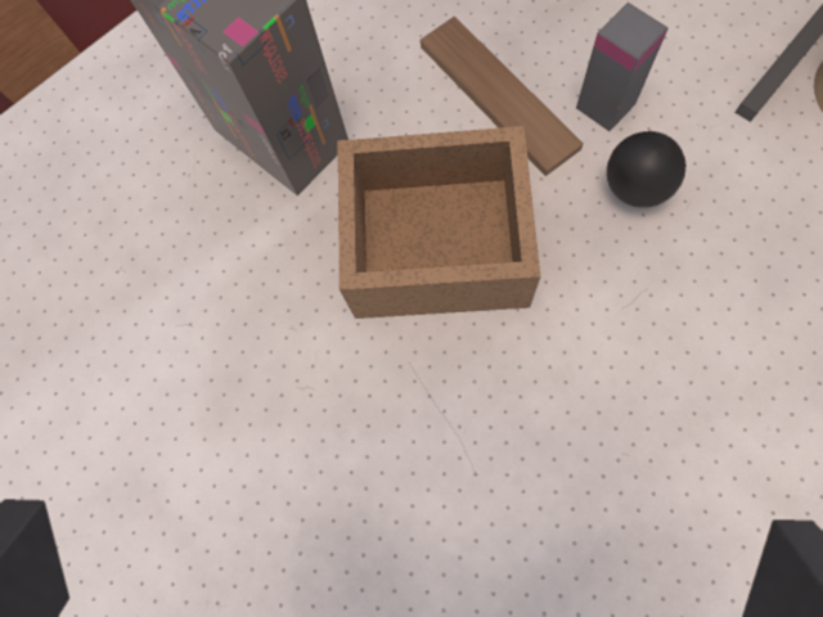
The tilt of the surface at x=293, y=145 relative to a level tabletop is 90°.
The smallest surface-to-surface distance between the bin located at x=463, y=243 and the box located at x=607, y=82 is 5 centimeters.
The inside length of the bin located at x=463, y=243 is 8 centimeters.
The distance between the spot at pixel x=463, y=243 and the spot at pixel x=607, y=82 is 11 centimeters.
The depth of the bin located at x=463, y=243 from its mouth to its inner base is 4 centimeters.
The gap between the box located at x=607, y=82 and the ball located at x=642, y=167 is 2 centimeters.
